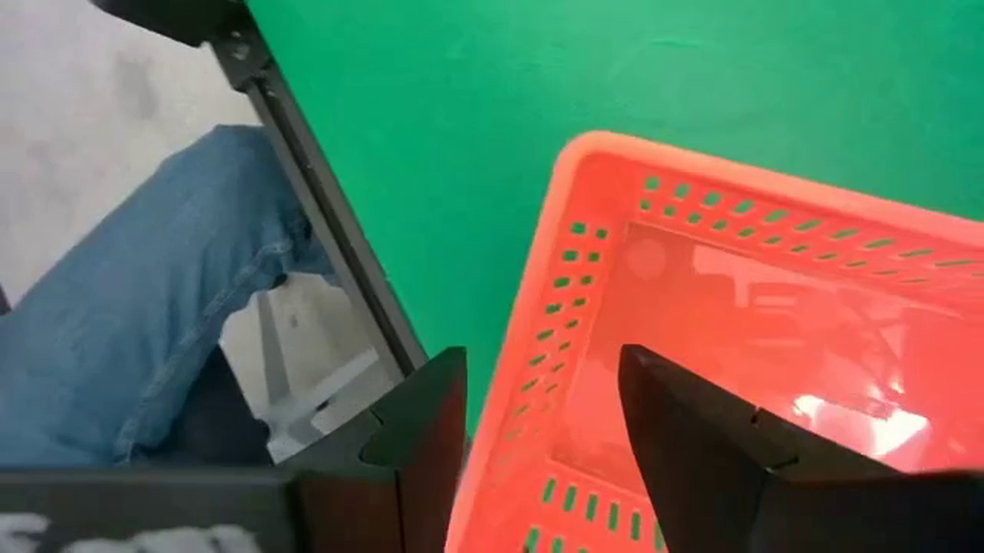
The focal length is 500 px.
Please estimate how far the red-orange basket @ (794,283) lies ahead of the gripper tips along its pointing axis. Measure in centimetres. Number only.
5.3

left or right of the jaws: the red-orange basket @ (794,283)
right

